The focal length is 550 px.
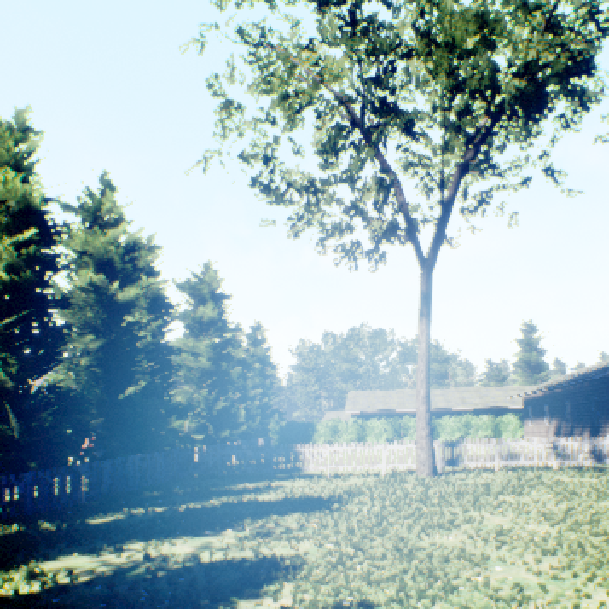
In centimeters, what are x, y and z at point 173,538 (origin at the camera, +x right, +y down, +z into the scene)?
(-252, 462, 1056)

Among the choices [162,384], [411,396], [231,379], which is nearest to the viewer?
[162,384]

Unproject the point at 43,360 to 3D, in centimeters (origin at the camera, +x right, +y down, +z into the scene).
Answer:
(-814, 196, 1839)

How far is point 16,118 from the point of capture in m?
19.7

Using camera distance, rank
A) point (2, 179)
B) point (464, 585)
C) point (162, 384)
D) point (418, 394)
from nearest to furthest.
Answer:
1. point (464, 585)
2. point (2, 179)
3. point (418, 394)
4. point (162, 384)

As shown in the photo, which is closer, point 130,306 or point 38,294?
point 38,294

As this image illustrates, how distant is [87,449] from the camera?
18892 mm

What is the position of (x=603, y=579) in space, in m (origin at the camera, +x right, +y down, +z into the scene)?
(3.96, 3.66, 6.43)

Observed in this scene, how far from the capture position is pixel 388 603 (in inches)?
236

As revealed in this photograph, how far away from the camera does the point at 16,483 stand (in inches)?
572

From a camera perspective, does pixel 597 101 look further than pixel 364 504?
Yes

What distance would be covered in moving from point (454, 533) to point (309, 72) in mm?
18517

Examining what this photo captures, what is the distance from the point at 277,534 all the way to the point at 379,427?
127 ft

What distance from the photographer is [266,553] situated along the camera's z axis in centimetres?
904

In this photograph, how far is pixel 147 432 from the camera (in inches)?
889

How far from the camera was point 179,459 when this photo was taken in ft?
81.2

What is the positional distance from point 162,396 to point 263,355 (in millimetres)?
29447

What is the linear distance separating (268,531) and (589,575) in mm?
6450

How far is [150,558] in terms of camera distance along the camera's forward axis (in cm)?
901

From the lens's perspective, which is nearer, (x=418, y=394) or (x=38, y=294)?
(x=38, y=294)

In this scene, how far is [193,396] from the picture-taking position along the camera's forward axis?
37426mm

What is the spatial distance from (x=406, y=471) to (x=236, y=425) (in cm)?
1647

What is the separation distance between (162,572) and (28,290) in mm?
12107
